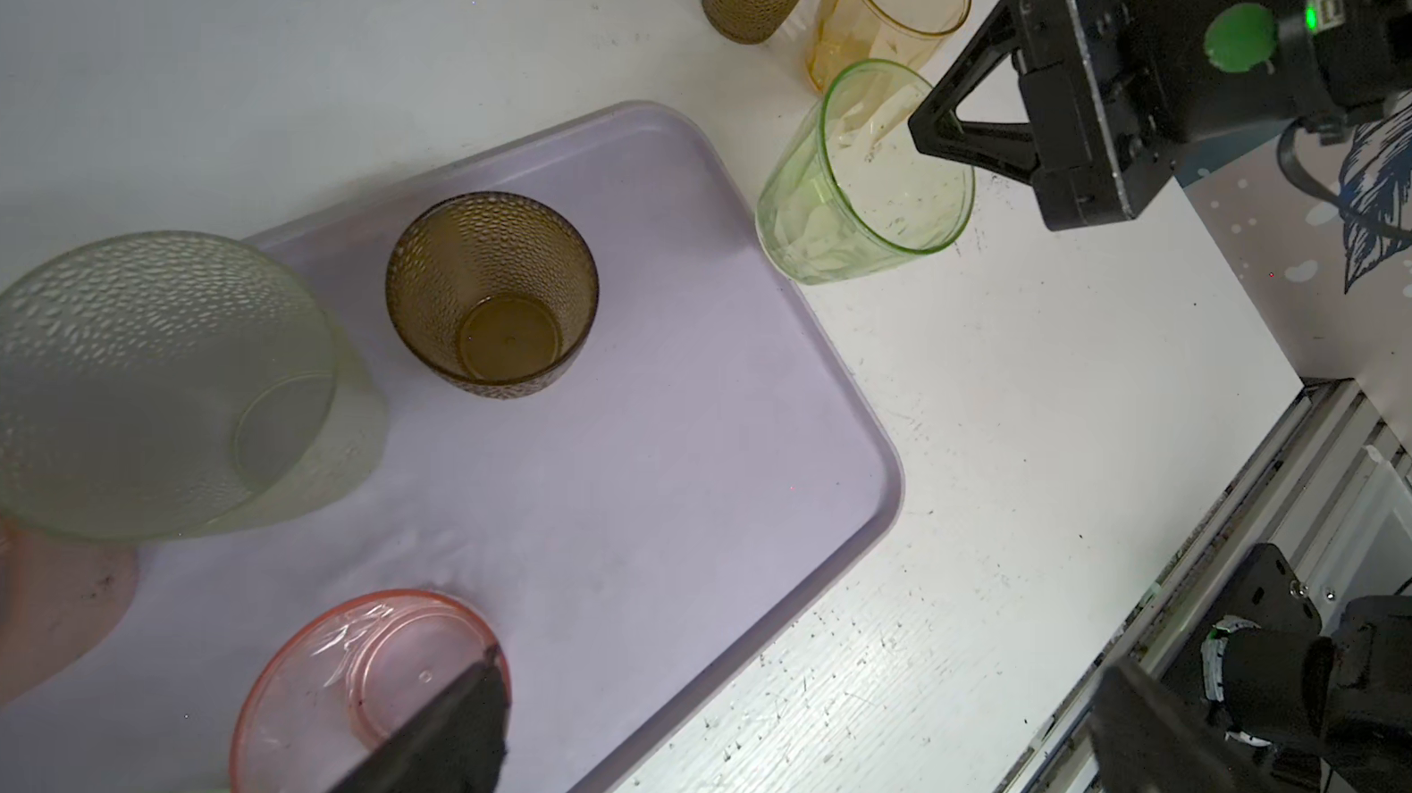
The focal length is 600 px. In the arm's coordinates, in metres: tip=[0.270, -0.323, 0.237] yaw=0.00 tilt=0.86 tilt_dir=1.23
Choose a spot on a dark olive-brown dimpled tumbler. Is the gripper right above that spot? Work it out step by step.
Dark olive-brown dimpled tumbler: pixel (491, 294)
Where the gripper would land: (625, 608)
Gap right in the image ≈ -0.076 m
Gap up in the image ≈ 0.137 m
Image right, in the arm's axes = (cos(yaw), sin(yaw)) = (cos(0.00), sin(0.00)) = (1.000, 0.000)
Image up, in the arm's axes = (-sin(yaw), cos(yaw)) = (0.000, 1.000)
Move = gap right · image right + gap up · image up = -0.076 · (1.000, 0.000) + 0.137 · (0.000, 1.000) = (-0.076, 0.137) m
Target = tip + move = (0.270, -0.323) + (-0.076, 0.137) = (0.194, -0.186) m
Distance to move = √((-0.076)² + 0.137²) = 0.157 m
Lined up (within 0.02 m)? 0.157 ≥ 0.02, so no
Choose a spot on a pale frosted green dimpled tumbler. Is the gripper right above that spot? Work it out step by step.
Pale frosted green dimpled tumbler: pixel (142, 379)
Where the gripper would land: (625, 608)
Gap right in the image ≈ -0.164 m
Gap up in the image ≈ 0.072 m
Image right, in the arm's axes = (cos(yaw), sin(yaw)) = (cos(0.00), sin(0.00)) = (1.000, 0.000)
Image up, in the arm's axes = (-sin(yaw), cos(yaw)) = (0.000, 1.000)
Move = gap right · image right + gap up · image up = -0.164 · (1.000, 0.000) + 0.072 · (0.000, 1.000) = (-0.164, 0.072) m
Target = tip + move = (0.270, -0.323) + (-0.164, 0.072) = (0.106, -0.251) m
Distance to move = √((-0.164)² + 0.072²) = 0.179 m
Lined up (within 0.02 m)? 0.179 ≥ 0.02, so no
